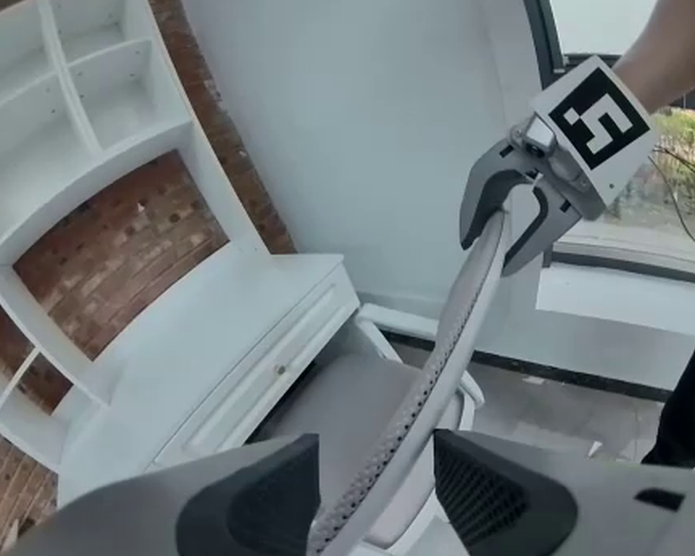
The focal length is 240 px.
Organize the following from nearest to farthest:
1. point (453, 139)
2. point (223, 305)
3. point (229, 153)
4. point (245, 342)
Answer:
point (245, 342) → point (453, 139) → point (223, 305) → point (229, 153)

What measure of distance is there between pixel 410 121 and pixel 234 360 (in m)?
0.719

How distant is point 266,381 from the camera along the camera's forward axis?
0.489 m

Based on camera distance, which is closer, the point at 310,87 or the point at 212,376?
the point at 212,376

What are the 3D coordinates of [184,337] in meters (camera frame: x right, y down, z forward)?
(-0.445, 0.151, 0.590)

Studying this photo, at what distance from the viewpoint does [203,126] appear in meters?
0.902

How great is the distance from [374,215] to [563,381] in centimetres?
103.7

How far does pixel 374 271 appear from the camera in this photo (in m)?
1.053

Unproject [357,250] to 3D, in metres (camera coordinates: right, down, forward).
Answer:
(0.040, -0.118, 1.042)

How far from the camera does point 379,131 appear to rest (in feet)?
2.182

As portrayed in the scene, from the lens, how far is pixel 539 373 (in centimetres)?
79.3

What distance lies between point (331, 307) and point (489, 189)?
48.1cm

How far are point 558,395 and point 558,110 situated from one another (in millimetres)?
1085

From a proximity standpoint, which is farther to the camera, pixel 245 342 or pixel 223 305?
pixel 223 305

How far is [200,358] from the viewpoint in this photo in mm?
492

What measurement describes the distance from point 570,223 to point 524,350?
2.851 feet

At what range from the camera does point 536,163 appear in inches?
6.40

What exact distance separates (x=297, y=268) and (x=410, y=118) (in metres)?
0.512

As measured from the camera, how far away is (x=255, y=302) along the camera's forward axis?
605mm

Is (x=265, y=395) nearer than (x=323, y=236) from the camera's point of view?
Yes

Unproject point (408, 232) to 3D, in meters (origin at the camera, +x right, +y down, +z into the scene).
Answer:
(0.210, -0.160, 0.824)

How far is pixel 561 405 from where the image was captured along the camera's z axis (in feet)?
2.176

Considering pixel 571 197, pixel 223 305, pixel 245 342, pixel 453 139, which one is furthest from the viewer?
pixel 223 305
